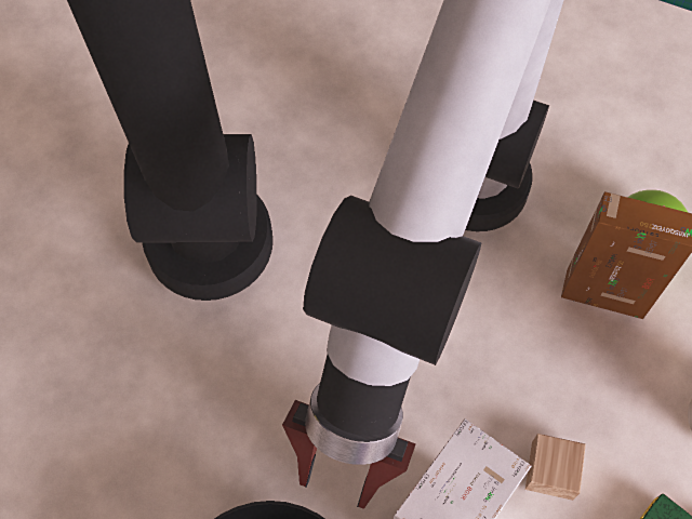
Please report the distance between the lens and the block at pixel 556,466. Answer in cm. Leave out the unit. 92.1
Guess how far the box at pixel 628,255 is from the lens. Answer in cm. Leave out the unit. 91.4
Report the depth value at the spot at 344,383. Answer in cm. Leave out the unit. 69.7
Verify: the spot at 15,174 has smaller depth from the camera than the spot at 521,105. No.
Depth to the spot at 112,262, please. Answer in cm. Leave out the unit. 105.4
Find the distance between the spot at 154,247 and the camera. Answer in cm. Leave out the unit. 102.3
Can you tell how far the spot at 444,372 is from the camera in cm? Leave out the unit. 99.8
